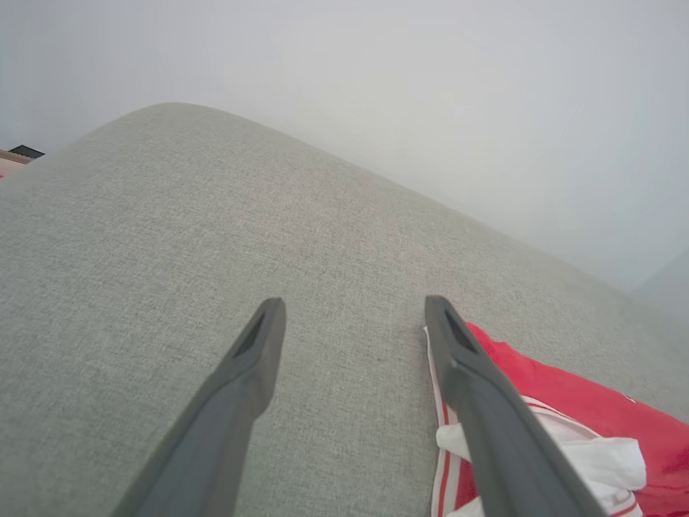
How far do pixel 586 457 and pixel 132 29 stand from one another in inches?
31.56

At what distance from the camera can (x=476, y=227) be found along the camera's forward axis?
440mm

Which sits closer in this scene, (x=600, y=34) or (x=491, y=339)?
(x=491, y=339)

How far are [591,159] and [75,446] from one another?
753mm

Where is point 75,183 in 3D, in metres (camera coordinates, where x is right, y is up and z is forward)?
(-0.213, 0.060, 0.282)

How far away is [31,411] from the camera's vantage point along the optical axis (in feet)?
0.55

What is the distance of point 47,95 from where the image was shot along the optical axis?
685 mm

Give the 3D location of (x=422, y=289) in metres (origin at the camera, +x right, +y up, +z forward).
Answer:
(0.069, -0.027, 0.309)

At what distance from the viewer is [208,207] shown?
0.985ft

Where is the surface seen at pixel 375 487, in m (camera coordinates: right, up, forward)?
(0.017, -0.126, 0.195)

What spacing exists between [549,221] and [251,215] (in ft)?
2.02

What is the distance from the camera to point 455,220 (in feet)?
1.42

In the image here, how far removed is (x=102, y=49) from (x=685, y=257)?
1201 mm

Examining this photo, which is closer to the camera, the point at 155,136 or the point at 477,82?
the point at 155,136

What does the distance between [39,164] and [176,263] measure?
0.545 ft

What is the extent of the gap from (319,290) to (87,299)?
0.14m

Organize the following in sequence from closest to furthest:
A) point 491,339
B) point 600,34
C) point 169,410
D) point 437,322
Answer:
point 437,322, point 169,410, point 491,339, point 600,34

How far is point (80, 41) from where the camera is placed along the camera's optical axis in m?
0.60

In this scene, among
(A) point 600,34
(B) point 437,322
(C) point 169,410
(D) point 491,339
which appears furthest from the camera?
(A) point 600,34

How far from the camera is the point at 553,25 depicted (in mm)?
475

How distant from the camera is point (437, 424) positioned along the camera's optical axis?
228mm

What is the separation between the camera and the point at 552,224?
2.243 feet

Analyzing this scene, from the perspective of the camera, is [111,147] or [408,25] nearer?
[111,147]
